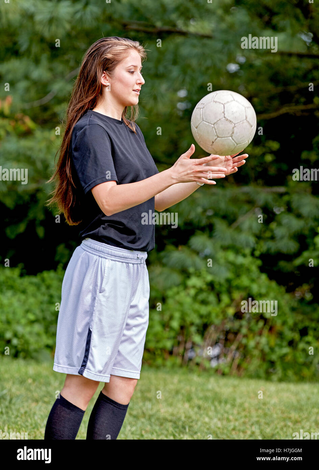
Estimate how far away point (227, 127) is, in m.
4.195
